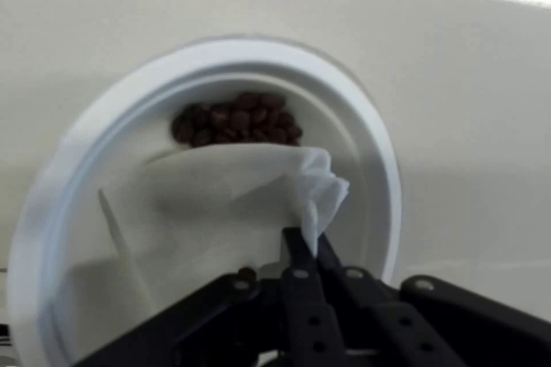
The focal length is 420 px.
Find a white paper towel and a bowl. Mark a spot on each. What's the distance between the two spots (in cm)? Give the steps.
White paper towel: pixel (201, 209), depth ≈ 17.6 cm
Bowl: pixel (75, 303), depth ≈ 17.8 cm
Gap in the image plane ≈ 6.6 cm
Depth gap = 17.8 − 17.6 = 0.2 cm
Total distance = √(gap in the image plane² + depth gap²) = √(6.6² + 0.2²) = 6.6 cm
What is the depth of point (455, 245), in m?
0.271
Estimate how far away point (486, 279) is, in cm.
30.0
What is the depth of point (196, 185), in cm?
17.5
